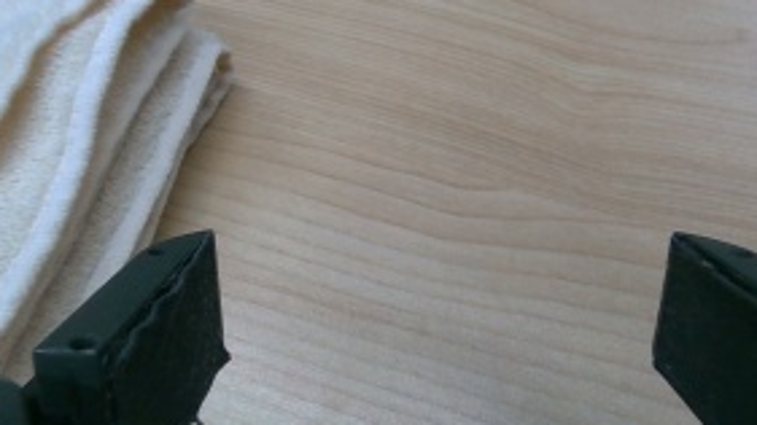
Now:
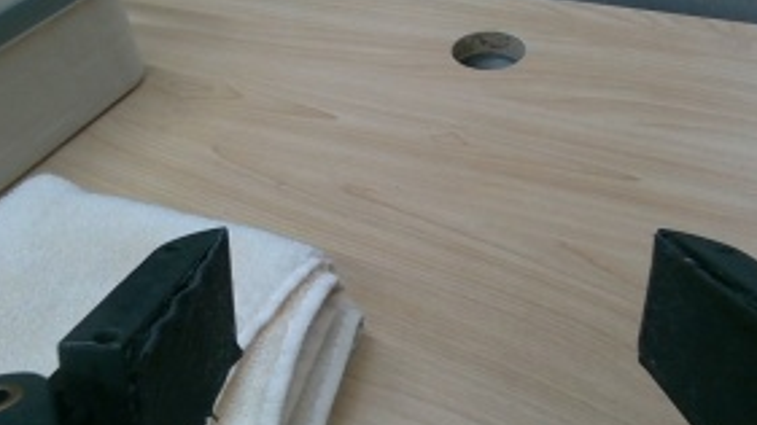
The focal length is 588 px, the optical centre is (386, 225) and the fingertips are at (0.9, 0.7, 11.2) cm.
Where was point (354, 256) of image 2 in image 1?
[228, 8]
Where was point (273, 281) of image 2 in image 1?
out of view
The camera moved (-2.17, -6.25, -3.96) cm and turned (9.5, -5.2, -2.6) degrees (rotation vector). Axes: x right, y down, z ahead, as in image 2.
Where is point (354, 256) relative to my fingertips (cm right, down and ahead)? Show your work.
Match in image 1: (228, 8)
Lens distortion: small
With the camera's turn undone = (228, 8) rotated by (-9.5, 5.2, 2.6) degrees = (297, 111)
Parallax in y = 111 - 256 = -145 px
Pixels from centre = 111 - 225 = -114 px
Depth = (focal length × move down - pixels from centre × move ahead) / parallax = (588 × (-6.25) - (-114) × (-3.96)) / (-145) = (-3675 - 451.44) / (-145) = -4126.44 / (-145) = 28.5 cm
Right of the camera = (x - centre x) × depth / focal length = (354 - 386) × 28.5 / 588 = -1.6 cm
Down from the camera = (y - centre y) × depth / focal length = (256 - 225) × 28.5 / 588 = 1.5 cm
From the fingertips = (right, down, depth) - fingertips = (-1.6, 1.5, 28.5) - (0.9, 0.7, 11.2) = (-2.5, 0.8, 17.3) cm
Between the fingers? no
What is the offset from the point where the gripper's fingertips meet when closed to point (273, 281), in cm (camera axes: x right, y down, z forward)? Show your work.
Match in image 1: out of view, so can't triangulate
Depth ≈ 20.7 cm
Right of the camera = (x - centre x) × depth / focal length = (273 - 386) × 20.7 / 588 = -4.0 cm
Down from the camera = (y - centre y) × depth / focal length = (281 - 225) × 20.7 / 588 = 2.0 cm
From the fingertips = (right, down, depth) - fingertips = (-4.0, 2.0, 20.7) - (0.9, 0.7, 11.2) = (-4.9, 1.3, 9.5) cm
Between the fingers? no
